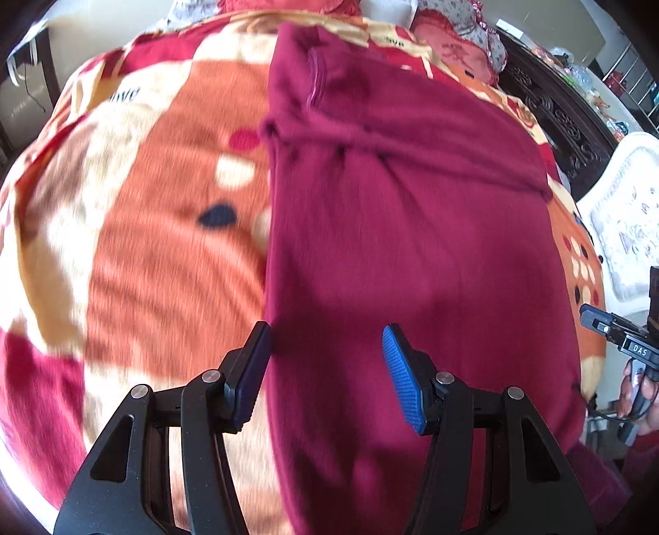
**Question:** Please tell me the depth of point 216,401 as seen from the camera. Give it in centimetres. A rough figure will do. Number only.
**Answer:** 7

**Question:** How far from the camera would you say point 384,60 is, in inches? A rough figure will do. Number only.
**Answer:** 10

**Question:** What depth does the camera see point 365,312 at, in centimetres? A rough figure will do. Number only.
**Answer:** 15

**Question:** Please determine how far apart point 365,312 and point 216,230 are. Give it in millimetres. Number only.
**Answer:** 104

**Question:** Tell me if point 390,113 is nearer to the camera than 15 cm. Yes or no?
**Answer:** no

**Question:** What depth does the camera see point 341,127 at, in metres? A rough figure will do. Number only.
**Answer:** 0.19

